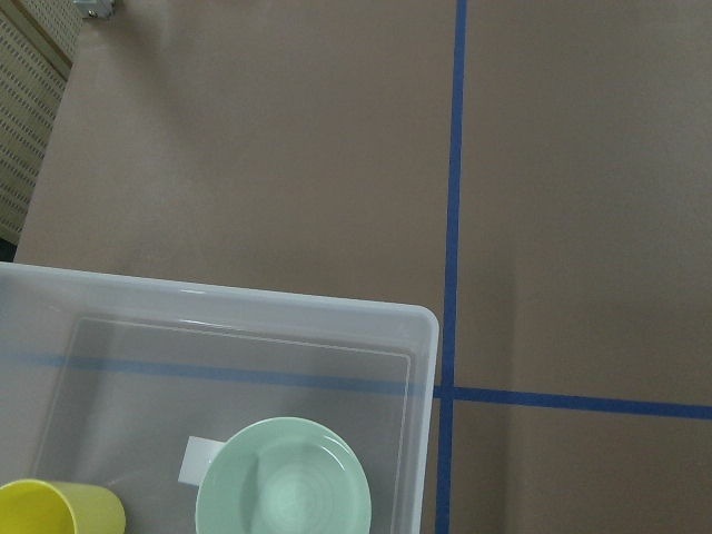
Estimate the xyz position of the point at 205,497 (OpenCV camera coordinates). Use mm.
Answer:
(-103, 155, 351)

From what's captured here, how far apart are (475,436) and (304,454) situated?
12.9 centimetres

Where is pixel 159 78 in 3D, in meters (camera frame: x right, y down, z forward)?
(-0.197, -0.192, 0.518)

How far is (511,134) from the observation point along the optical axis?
18.30 inches

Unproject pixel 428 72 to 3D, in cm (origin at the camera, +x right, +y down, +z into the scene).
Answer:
(6.9, -18.8, 49.3)

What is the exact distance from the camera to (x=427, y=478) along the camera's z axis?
38.0 centimetres

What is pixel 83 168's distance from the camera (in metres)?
0.49

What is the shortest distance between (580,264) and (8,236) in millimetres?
1146

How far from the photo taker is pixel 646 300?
407 millimetres

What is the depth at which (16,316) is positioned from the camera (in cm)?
38.5

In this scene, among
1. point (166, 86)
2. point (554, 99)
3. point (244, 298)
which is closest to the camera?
point (244, 298)

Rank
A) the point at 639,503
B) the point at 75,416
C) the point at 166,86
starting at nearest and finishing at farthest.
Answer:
the point at 639,503 < the point at 75,416 < the point at 166,86

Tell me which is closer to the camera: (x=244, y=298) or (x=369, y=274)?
(x=244, y=298)

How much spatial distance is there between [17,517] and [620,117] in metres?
0.57

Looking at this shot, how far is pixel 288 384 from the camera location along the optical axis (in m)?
0.41

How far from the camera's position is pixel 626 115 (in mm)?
461

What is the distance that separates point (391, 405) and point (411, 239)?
0.14 meters

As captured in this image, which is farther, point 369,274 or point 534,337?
point 369,274

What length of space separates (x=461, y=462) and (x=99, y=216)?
1.239 feet

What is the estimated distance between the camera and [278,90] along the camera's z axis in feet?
1.64

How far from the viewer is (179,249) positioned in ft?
1.50

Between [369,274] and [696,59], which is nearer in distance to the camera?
[369,274]

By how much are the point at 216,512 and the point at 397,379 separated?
0.16 metres
